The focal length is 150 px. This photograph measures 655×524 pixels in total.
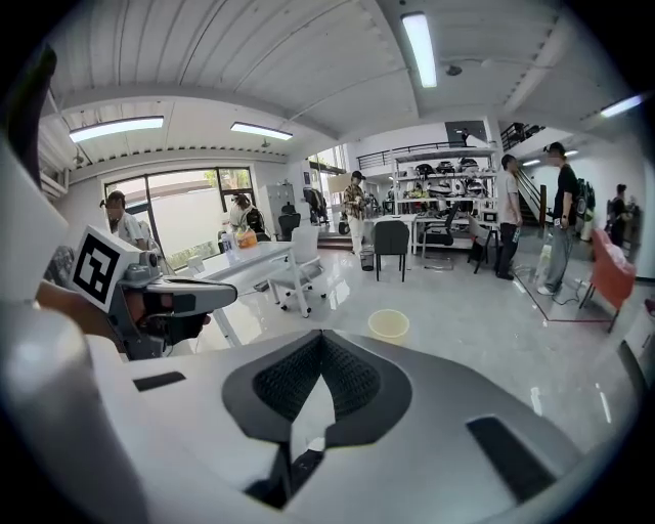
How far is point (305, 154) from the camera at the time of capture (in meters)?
4.03

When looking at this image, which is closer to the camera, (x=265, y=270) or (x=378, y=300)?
(x=265, y=270)

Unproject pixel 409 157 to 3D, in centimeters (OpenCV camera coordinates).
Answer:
(161.4, -188.7, 241.1)

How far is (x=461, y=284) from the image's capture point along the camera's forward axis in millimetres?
1568

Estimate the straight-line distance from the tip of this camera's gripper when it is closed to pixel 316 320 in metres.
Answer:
1.49

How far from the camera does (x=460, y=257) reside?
88.25 inches

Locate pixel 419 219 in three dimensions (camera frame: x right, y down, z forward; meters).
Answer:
(1.741, -0.687, 2.551)

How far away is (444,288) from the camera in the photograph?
5.182ft

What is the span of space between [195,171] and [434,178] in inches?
202.04

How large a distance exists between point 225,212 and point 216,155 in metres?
1.42

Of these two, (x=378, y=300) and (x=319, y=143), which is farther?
(x=319, y=143)

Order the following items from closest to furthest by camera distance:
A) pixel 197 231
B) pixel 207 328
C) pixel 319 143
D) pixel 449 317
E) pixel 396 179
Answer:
pixel 449 317
pixel 207 328
pixel 396 179
pixel 197 231
pixel 319 143

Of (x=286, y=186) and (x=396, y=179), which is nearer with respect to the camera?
(x=396, y=179)

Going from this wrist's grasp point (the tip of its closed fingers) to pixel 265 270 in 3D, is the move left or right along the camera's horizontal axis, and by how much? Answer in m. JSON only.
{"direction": "left", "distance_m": 0.523}

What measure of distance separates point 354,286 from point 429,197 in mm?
2140

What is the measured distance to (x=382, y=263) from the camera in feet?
8.47

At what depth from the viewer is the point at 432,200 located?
2.32m

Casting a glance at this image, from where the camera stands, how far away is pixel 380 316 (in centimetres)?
109.4

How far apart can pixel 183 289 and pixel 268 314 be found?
1714mm

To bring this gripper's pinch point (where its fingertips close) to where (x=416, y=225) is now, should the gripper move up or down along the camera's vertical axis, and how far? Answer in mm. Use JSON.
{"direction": "up", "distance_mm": 623}

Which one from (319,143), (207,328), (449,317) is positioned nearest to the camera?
(449,317)

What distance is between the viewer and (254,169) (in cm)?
376.7

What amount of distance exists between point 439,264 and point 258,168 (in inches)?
191.83

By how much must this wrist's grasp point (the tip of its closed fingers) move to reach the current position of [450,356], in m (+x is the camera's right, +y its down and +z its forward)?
(0.911, 0.663, 0.702)

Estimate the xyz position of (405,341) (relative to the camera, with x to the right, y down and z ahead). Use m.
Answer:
(0.644, 0.671, 1.054)

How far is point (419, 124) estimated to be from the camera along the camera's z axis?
7.787 ft

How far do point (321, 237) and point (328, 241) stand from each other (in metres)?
0.31
